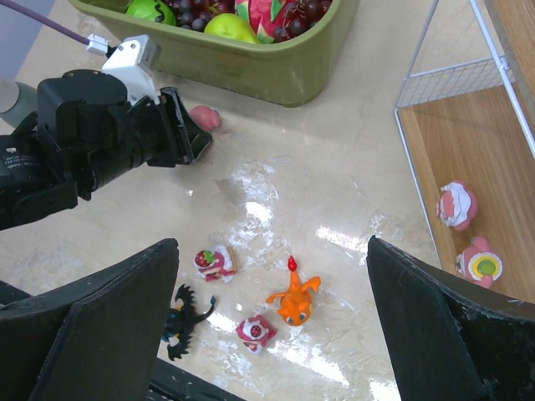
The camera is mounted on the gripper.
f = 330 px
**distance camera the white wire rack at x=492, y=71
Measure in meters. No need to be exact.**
Estimated at 0.46 m.

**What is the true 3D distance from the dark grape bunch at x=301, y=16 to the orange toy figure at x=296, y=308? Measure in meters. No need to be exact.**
Best guess: 0.36 m.

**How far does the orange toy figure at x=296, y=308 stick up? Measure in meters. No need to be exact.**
It's 0.06 m tall.

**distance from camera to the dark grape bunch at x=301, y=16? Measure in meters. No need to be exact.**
Roughly 0.40 m.

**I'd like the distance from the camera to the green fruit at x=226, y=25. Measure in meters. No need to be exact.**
0.41 m, roughly.

